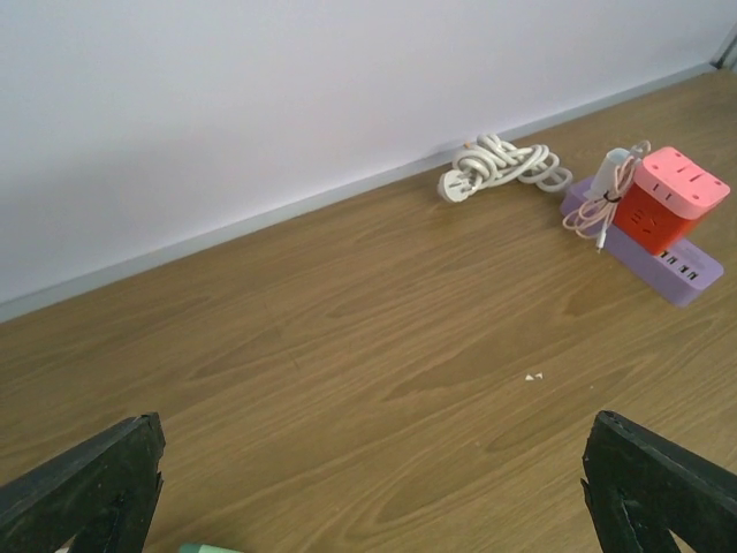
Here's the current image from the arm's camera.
Q: Compare pixel <565, 177> with pixel <328, 52>: which one is closer to the camera?
A: Pretty sure it's pixel <328, 52>.
Q: Report the depth value at pixel <572, 334>.
A: Around 409mm.
Q: How much greater is the camera distance to pixel <203, 501> than to pixel <107, 525>?
A: About 233mm.
Q: How far is pixel <565, 177> from pixel <511, 204>?
A: Roughly 73mm.
Q: How far does pixel <328, 52> sit from pixel <572, 334>?
A: Close to 324mm.
Q: Say whether pixel <511, 204> is located less than 1000mm from the camera that shot this. True or false?
A: true
Q: How much is the distance from pixel <203, 501> to pixel <107, 525>?
A: They're about 267mm apart.
Q: Tell me the distance from the viewpoint to pixel <708, 386>.
A: Close to 385mm.
